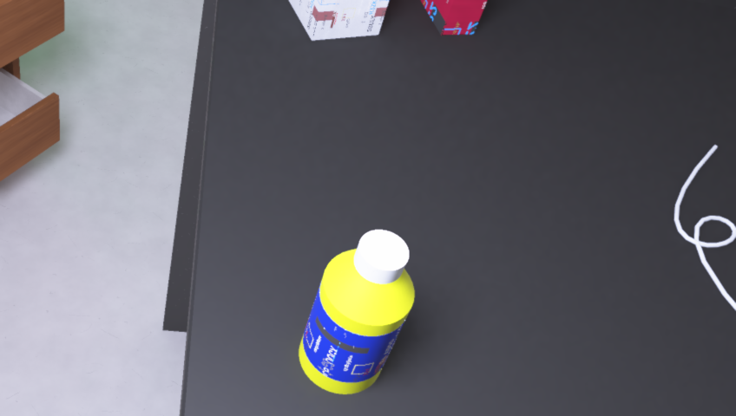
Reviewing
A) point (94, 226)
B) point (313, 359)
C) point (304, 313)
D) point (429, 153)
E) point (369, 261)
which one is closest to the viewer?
point (369, 261)

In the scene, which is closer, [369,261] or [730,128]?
[369,261]

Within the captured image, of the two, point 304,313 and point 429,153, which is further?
point 429,153

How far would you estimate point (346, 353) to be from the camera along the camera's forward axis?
1.782 feet

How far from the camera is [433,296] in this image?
0.651m

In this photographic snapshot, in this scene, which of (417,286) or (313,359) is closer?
(313,359)

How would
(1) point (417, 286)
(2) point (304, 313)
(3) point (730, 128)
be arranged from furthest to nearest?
1. (3) point (730, 128)
2. (1) point (417, 286)
3. (2) point (304, 313)

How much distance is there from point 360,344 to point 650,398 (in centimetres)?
23.9

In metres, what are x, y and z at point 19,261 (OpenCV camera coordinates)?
(-0.612, 0.094, 1.546)

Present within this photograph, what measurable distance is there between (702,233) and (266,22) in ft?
1.430

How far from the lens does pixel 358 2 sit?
80.5 cm

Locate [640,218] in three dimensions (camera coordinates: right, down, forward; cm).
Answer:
(23.6, 0.9, 76.4)

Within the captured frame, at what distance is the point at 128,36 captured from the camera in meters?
2.003

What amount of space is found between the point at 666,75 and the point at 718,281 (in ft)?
0.912

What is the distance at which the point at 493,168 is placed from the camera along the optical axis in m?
0.761

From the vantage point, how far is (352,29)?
2.715 feet

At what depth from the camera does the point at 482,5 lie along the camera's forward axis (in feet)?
2.822

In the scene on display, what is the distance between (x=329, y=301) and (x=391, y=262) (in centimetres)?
4.7

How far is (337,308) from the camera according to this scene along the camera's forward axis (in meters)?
0.521

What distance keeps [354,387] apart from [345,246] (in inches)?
4.93

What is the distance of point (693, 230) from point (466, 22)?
0.967 ft

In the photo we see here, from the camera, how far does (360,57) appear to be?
0.819 meters

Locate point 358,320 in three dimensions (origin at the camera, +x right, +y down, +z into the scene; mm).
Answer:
(-6, 66, 519)
